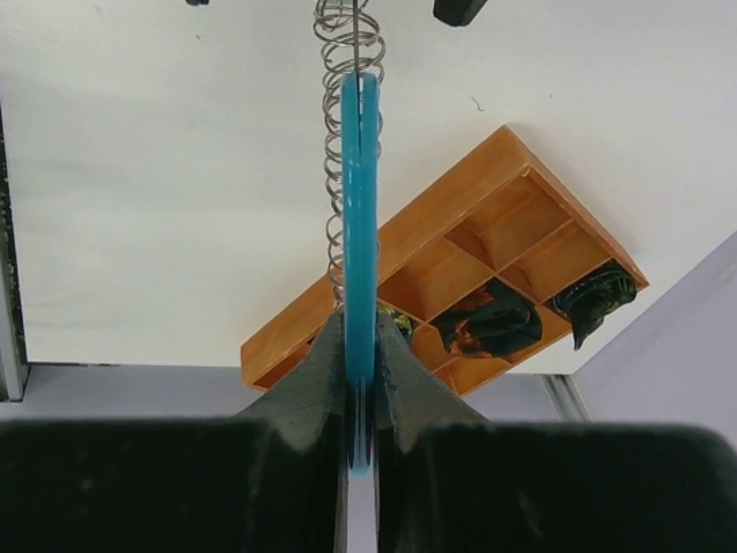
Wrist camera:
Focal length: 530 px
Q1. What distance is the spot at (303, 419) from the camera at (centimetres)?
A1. Its depth is about 7.6 cm.

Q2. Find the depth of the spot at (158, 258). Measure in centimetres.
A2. Maybe 44.3 cm.

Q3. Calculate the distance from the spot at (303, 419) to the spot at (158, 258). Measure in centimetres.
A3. It's about 40.5 cm.

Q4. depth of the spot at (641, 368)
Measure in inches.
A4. It's roughly 28.3 in from the lens.

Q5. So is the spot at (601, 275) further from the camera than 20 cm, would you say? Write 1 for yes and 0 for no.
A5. 1

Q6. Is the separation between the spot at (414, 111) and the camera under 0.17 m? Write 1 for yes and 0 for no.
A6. 0

